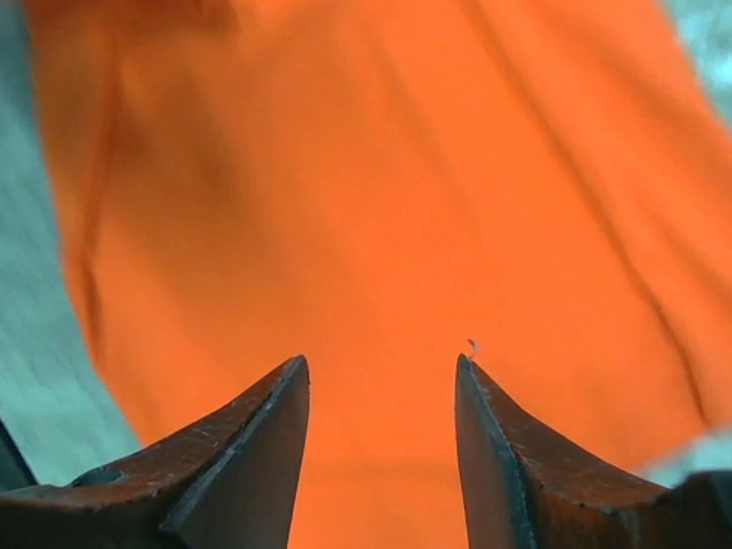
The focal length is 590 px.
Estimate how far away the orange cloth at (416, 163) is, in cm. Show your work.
Real size ≈ 34.6 cm
Edge pixels: (84, 332), (675, 33)
Size in pixels = √((675 - 84)² + (332 - 33)²) = 662 px
Distance from the camera = focal length · real size / size in pixels = 590 · 34.6 / 662 = 30.8 cm
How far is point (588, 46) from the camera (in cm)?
29.3
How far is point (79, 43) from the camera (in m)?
0.295
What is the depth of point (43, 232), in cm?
30.9
